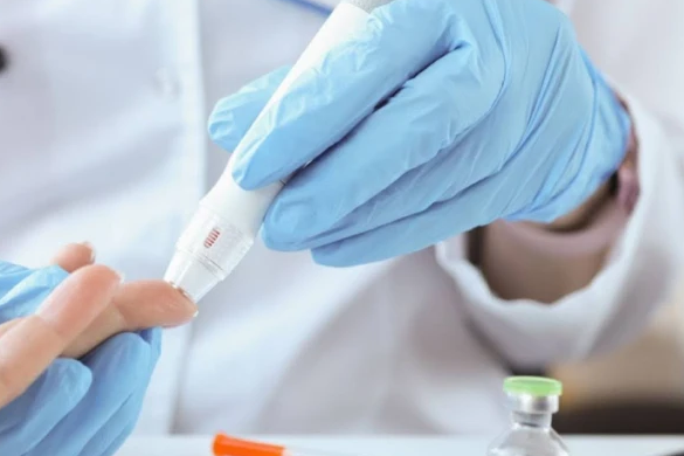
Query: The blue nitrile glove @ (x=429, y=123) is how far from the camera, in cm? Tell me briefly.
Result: It's about 51.1 cm away.
